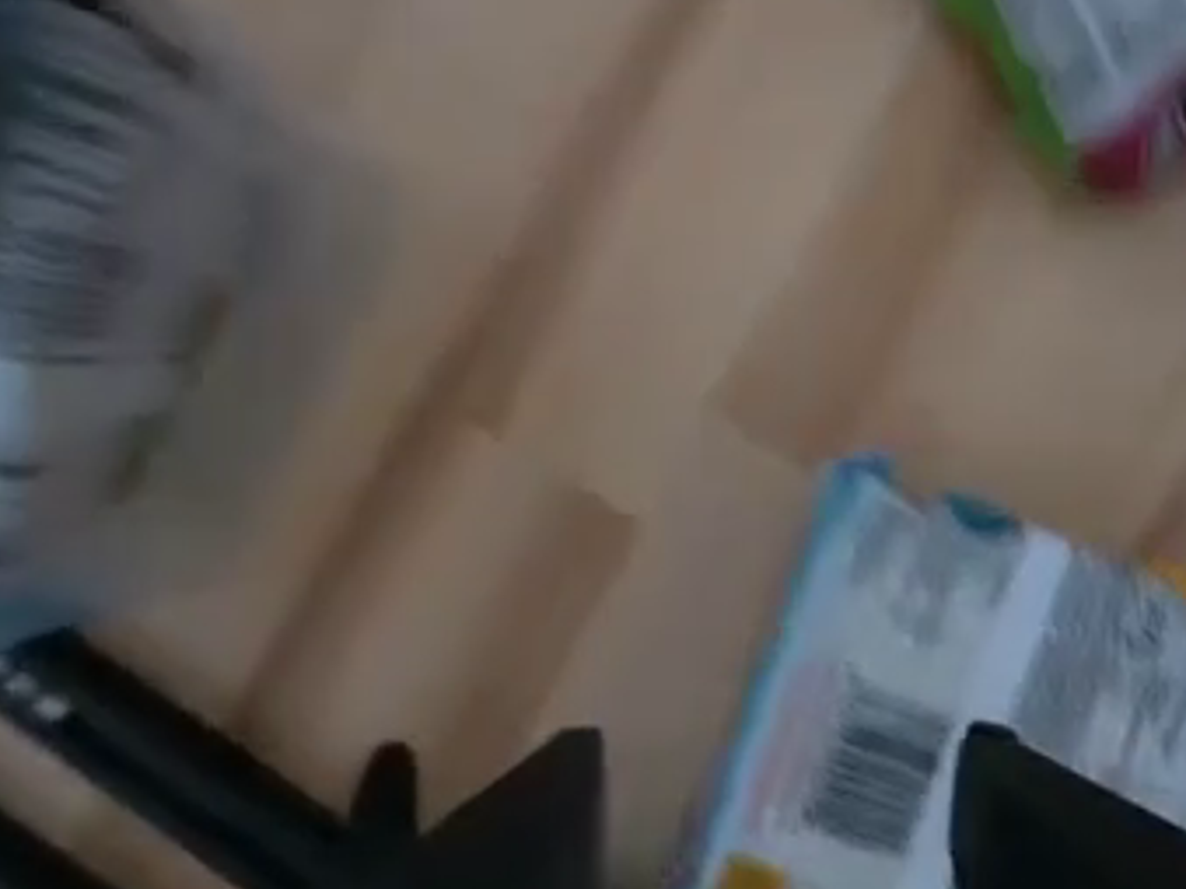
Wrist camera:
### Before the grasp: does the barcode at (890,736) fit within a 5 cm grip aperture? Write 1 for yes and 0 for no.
1

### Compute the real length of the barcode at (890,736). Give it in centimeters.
2.9 cm

